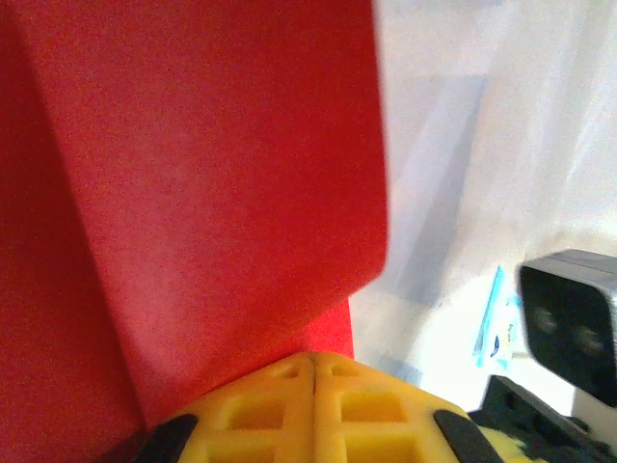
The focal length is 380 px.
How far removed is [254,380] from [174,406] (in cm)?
1.7

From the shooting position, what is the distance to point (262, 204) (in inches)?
2.73

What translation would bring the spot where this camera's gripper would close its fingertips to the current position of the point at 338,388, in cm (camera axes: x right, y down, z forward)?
(0.4, -0.5, -2.1)

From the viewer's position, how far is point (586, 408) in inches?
5.47

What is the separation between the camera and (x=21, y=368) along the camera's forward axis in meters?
0.05

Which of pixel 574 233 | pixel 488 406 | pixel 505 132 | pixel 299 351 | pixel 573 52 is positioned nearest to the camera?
pixel 299 351

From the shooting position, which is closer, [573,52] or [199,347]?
[199,347]

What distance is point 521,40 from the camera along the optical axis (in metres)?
0.22

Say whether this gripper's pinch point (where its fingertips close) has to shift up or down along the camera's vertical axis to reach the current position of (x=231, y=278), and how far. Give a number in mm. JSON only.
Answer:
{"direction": "up", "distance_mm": 26}

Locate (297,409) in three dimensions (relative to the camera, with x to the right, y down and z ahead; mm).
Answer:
(-2, 31, 66)

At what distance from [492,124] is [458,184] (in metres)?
0.06

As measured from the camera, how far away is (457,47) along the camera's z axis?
5.57 inches

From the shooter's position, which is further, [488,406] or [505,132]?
[505,132]

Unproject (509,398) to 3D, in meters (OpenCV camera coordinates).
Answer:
(0.085, 0.071, 0.159)

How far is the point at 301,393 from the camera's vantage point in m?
0.07

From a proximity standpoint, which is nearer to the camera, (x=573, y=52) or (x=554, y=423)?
(x=554, y=423)

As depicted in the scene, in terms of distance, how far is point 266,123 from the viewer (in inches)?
2.66

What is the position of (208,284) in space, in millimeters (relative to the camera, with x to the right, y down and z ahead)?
(-17, 9, 64)

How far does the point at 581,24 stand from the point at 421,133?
0.49 metres

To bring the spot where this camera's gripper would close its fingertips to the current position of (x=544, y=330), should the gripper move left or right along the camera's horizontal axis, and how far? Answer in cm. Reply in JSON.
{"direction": "right", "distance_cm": 8.6}

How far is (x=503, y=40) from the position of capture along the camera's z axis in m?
0.19

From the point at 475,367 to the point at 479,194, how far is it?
0.21 metres

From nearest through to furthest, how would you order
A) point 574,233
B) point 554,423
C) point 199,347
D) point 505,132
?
point 199,347 < point 554,423 < point 505,132 < point 574,233

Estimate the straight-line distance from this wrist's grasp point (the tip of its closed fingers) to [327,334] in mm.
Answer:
10

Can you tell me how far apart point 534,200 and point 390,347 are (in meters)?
0.42

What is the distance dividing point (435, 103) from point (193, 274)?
0.364 ft

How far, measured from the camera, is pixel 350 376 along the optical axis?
7.7 centimetres
